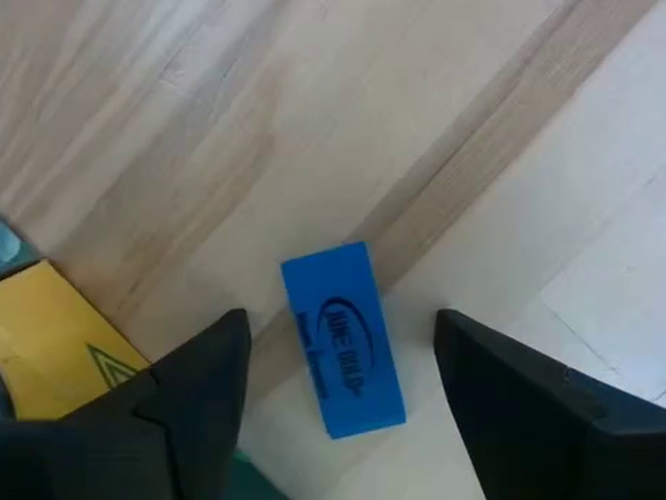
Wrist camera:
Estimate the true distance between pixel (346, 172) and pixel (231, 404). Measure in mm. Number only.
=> 55
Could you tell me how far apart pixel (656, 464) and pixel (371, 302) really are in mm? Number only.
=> 58
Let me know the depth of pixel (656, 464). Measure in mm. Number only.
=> 51
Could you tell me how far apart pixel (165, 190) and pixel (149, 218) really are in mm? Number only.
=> 8
